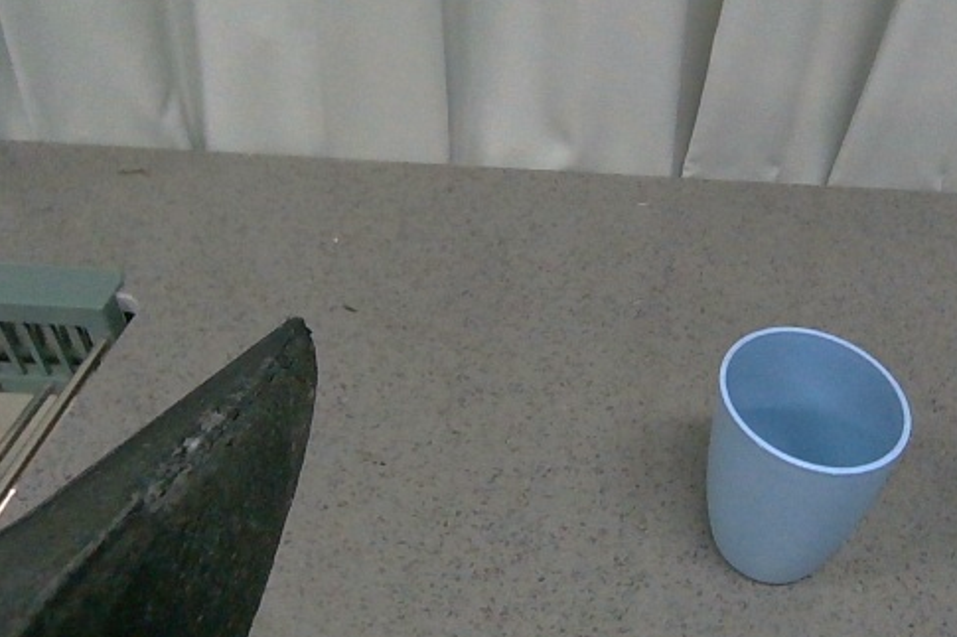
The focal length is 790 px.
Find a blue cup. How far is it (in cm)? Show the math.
Location: (813, 421)
Edges: (790, 579), (824, 333)
Size in pixels = √((824 - 790)² + (579 - 333)²) = 248 px
Real size ≈ 11.2 cm
Depth = focal length · real size / size in pixels = 790 · 11.2 / 248 = 35.7 cm
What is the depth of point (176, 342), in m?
0.47
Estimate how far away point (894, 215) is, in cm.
64.2
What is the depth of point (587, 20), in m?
0.59
